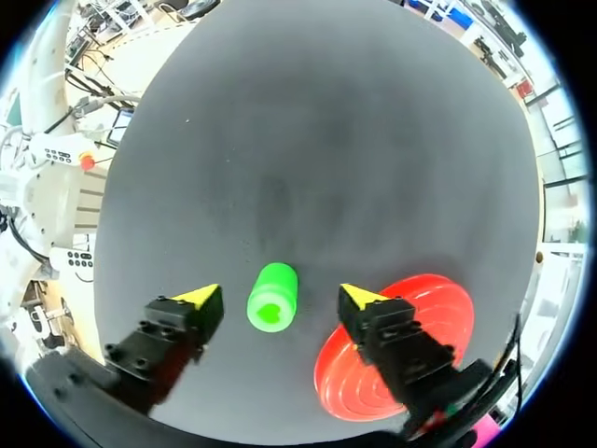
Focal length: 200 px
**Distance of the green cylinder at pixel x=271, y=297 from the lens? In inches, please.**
3.3 inches

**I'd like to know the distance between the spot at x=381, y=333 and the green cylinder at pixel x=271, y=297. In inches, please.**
1.9 inches

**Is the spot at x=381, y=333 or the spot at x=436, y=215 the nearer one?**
the spot at x=381, y=333

